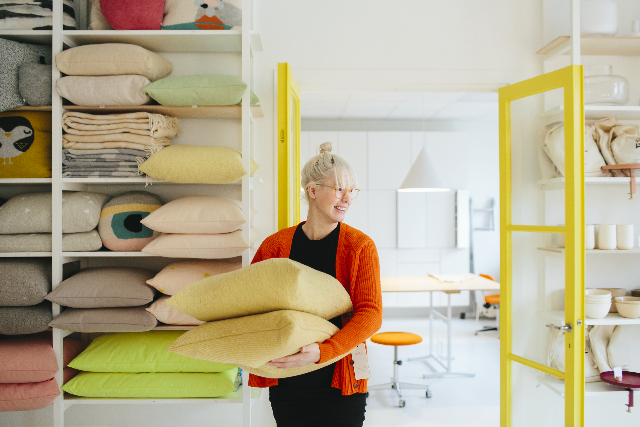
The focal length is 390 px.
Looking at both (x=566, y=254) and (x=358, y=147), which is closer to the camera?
(x=566, y=254)

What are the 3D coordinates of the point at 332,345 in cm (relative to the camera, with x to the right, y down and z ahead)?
(3, 37, 109)

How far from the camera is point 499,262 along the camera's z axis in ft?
12.6

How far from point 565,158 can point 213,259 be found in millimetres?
1760

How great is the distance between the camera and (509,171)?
2137mm

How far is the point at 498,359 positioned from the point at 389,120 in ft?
11.7

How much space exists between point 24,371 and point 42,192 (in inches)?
32.9

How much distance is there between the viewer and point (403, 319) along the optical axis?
18.8 ft

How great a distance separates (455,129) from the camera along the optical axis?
19.7ft

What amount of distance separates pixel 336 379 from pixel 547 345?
1.49 m

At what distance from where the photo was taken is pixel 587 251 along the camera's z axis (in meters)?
2.01

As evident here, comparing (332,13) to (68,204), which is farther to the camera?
(332,13)

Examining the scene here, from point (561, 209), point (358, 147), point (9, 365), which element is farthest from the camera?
point (358, 147)

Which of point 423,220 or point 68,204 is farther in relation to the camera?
point 423,220

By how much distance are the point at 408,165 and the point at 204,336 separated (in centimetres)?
467

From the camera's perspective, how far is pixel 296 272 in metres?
1.03

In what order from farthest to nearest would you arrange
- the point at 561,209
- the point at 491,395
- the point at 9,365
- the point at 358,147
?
the point at 358,147
the point at 491,395
the point at 561,209
the point at 9,365

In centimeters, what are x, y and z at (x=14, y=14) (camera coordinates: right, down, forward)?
(-146, -95, 189)

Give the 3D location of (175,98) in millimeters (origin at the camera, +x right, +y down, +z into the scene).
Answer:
(-658, -527, 1801)

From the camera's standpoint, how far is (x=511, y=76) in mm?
2207

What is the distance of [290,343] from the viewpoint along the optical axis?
963 millimetres

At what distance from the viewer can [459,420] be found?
2852 mm

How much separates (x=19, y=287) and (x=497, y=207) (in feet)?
19.2
